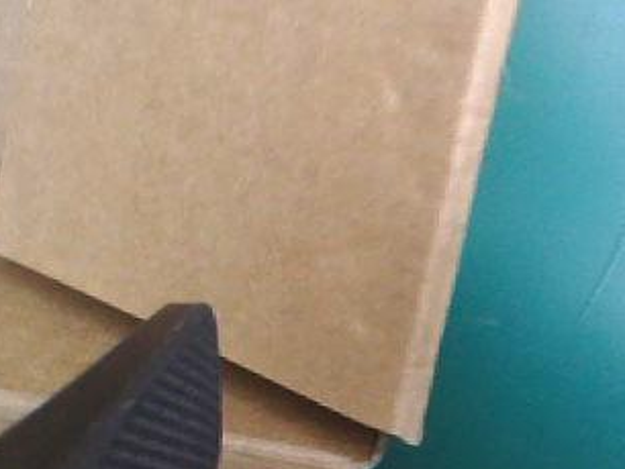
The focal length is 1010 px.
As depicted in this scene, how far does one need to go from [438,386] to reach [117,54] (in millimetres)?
124

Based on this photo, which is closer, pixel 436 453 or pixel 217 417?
pixel 217 417

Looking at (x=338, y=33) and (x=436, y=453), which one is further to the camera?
(x=436, y=453)

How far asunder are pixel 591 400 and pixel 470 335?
0.035m

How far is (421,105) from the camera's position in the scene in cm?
14.9

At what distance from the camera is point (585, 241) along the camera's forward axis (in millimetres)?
249

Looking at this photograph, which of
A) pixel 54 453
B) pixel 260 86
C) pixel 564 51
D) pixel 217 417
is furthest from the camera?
pixel 564 51

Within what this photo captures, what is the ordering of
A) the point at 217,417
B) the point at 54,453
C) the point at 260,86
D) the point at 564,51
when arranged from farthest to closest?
the point at 564,51 > the point at 260,86 > the point at 217,417 > the point at 54,453

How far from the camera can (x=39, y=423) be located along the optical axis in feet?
0.317

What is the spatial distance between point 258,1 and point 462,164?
0.046 metres

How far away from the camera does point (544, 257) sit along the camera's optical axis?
25.2cm

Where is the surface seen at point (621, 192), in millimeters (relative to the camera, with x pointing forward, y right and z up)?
(244, 76, 10)

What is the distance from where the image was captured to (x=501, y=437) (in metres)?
0.263

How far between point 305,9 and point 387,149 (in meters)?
0.027

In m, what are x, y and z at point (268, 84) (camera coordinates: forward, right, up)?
(0.167, -0.007, 0.025)

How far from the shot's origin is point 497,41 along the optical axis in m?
0.142

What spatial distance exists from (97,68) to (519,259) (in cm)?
11.6

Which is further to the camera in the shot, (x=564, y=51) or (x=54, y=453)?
(x=564, y=51)

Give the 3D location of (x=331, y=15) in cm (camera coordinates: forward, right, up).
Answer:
(15.8, 0.3, 3.5)

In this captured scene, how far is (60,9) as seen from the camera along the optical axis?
0.655ft

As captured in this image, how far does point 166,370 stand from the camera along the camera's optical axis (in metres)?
0.106

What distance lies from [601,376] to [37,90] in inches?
5.91

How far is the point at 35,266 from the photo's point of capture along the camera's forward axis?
0.210m
